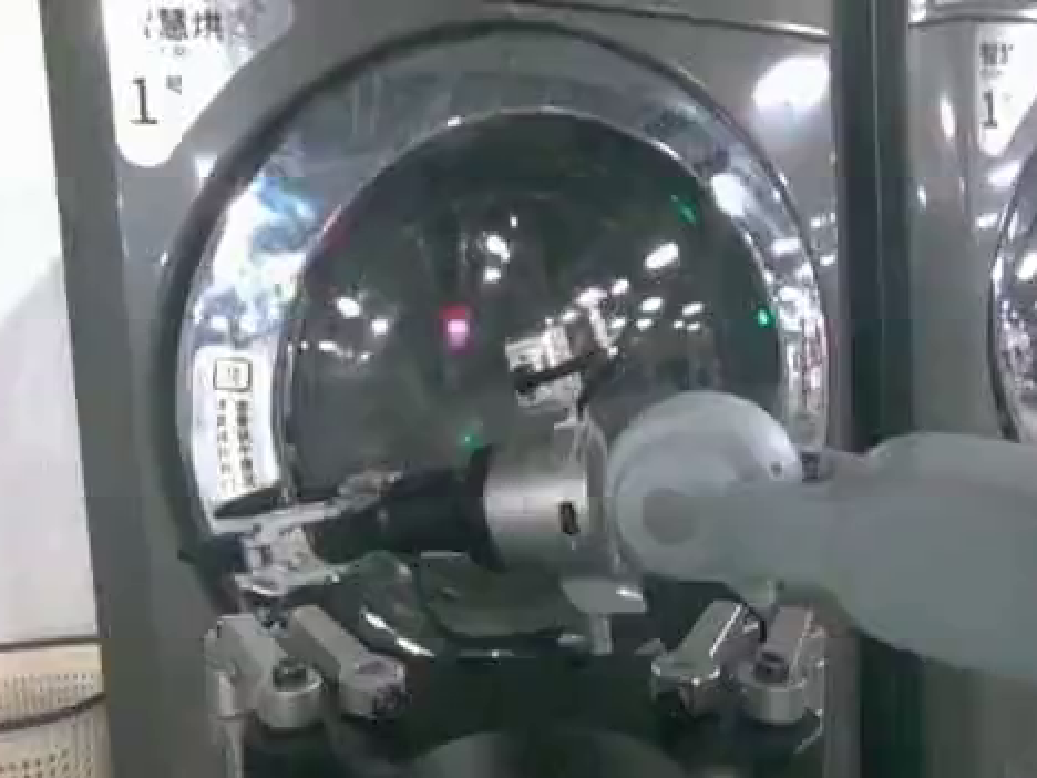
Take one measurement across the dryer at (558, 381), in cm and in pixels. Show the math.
True size ≈ 63.8 cm
Edges: (80, 402), (842, 370)
Size in the image = √((842 − 80)² + (402 − 370)²) = 763 px
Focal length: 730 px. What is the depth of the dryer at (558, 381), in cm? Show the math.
Depth = focal length × true size / size in the image = 730 × 63.8 / 763 = 61.0 cm
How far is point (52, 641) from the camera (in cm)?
110.9
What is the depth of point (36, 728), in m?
0.67
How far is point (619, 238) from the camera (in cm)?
62.7
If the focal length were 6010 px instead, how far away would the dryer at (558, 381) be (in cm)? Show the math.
Depth = focal length × true size / size in the image = 6010 × 63.8 / 763 = 502.5 cm
